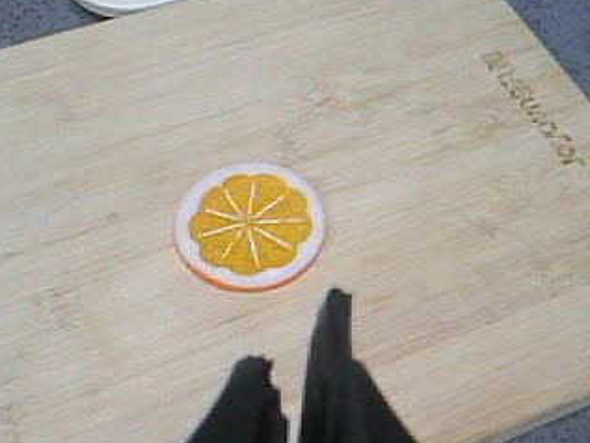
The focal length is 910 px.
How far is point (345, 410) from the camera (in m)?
0.102
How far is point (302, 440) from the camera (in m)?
0.129
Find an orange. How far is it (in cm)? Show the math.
Pixel: (252, 218)
Edges: (175, 227), (324, 227)
Size in pixels = 324 - 175 = 149 px
Physical size ≈ 5.6 cm
Depth = focal length · physical size / size in pixels = 910 · 5.6 / 149 = 34.2 cm
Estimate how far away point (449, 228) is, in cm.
34.6
